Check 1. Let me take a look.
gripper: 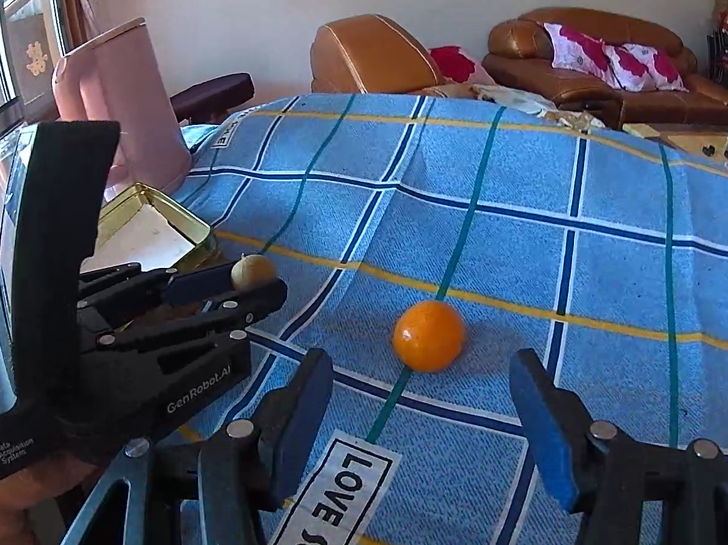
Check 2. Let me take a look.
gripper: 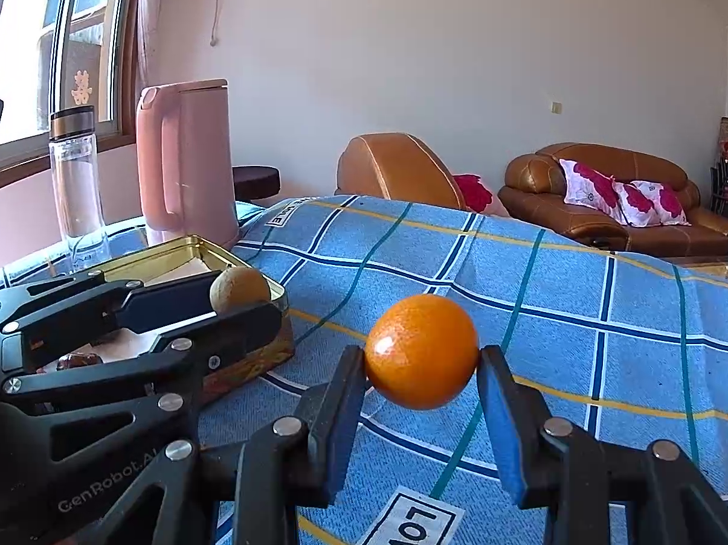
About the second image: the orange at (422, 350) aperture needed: 1.4 inches.
